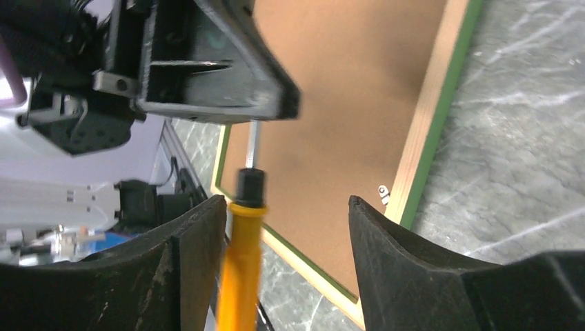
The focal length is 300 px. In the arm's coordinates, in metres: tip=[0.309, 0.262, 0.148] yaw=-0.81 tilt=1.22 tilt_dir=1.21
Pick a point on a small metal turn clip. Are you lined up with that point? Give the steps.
Small metal turn clip: at (382, 192)
Going straight down, the gripper lands at: (286, 201)
Error right in the picture ≈ -0.031 m (measured parallel to the ground, though from here the point appears right of the landing spot)
Error up in the picture ≈ 0.009 m
Picture right, in the arm's axes = (cos(yaw), sin(yaw)) = (cos(-0.81), sin(-0.81)) = (0.689, -0.724)
Picture up, in the arm's axes = (-sin(yaw), cos(yaw)) = (0.724, 0.689)
Move = error right × picture right + error up × picture up = -0.031 × (0.689, -0.724) + 0.009 × (0.724, 0.689) = (-0.015, 0.029) m
Target = tip + move = (0.309, 0.262) + (-0.015, 0.029) = (0.294, 0.291) m
Distance to move = √((-0.015)² + 0.029²) = 0.033 m
Lined up (within 0.02 m)? 0.033 ≥ 0.02, so no
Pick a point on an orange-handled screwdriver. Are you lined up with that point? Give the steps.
Orange-handled screwdriver: at (242, 262)
Going straight down, the gripper lands at: (286, 201)
Error right in the picture ≈ -0.001 m
Error up in the picture ≈ -0.028 m
Picture right, in the arm's axes = (cos(yaw), sin(yaw)) = (cos(-0.81), sin(-0.81)) = (0.689, -0.724)
Picture up, in the arm's axes = (-sin(yaw), cos(yaw)) = (0.724, 0.689)
Move = error right × picture right + error up × picture up = -0.001 × (0.689, -0.724) + (-0.028) × (0.724, 0.689) = (-0.021, -0.019) m
Target = tip + move = (0.309, 0.262) + (-0.021, -0.019) = (0.288, 0.243) m
Distance to move = √((-0.021)² + (-0.019)²) = 0.028 m
Lined up (within 0.02 m)? 0.028 ≥ 0.02, so no
